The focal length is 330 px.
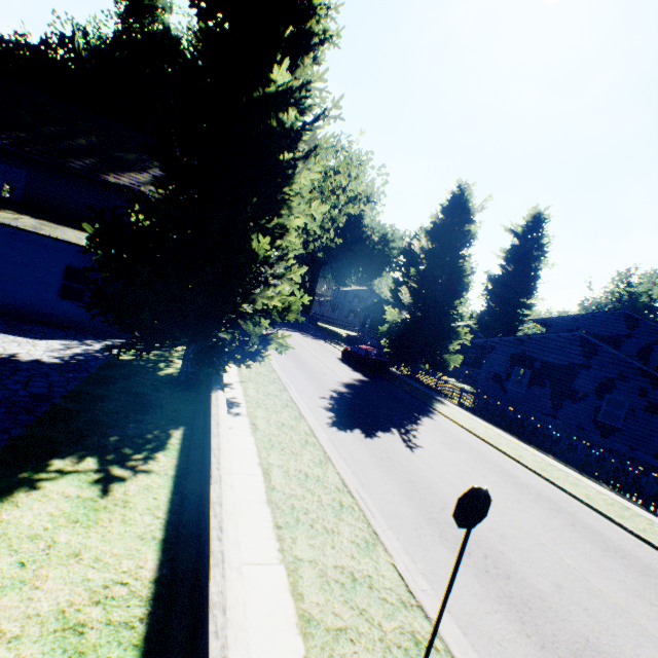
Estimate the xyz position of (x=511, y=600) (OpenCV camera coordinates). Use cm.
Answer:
(308, 459, 555)

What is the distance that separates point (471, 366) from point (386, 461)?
1589 inches

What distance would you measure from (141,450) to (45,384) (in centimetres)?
387

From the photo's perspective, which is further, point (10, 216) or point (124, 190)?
point (124, 190)

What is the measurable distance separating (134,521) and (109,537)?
393 millimetres

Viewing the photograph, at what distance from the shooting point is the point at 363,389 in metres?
18.2

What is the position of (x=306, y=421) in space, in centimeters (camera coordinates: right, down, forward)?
(-72, 300, 1072)

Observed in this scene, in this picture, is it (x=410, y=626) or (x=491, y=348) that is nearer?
(x=410, y=626)

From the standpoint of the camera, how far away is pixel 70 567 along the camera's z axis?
13.1ft

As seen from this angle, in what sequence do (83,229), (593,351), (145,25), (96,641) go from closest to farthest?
(96,641) → (83,229) → (593,351) → (145,25)

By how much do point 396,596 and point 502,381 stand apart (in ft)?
70.1

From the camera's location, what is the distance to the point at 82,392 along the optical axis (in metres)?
8.48

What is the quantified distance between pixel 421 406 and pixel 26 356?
16662mm

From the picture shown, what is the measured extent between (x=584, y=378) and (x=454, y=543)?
18.2m

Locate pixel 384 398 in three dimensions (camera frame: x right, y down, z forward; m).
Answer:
(2.91, 3.67, 17.42)

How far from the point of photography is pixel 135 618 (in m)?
3.64

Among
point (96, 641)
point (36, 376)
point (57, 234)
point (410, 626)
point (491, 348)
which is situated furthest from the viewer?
point (491, 348)

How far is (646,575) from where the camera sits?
758 centimetres

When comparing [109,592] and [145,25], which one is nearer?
[109,592]

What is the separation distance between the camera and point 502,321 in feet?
152

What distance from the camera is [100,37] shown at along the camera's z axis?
107ft

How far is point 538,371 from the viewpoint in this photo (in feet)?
70.6

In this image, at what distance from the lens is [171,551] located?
4602mm
